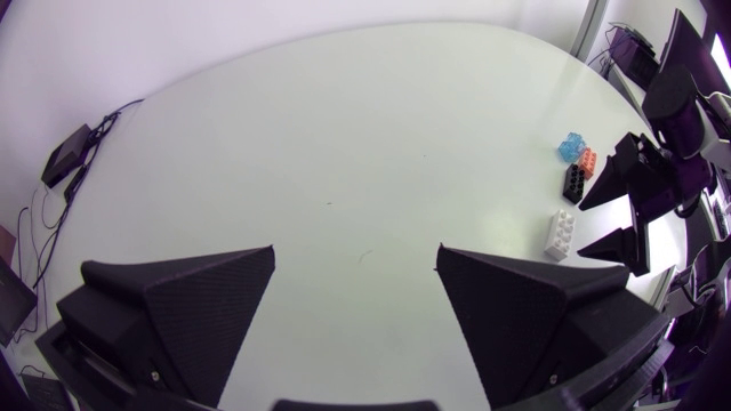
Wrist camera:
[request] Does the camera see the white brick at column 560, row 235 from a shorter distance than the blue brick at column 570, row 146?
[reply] yes
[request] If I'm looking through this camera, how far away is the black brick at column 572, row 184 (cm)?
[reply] 28.6 cm
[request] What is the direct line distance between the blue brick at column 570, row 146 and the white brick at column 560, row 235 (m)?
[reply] 0.180 m
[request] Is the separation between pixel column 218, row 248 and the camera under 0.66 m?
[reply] yes
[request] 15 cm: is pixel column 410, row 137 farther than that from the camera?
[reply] yes
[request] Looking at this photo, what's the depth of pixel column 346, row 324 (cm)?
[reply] 23.4 cm
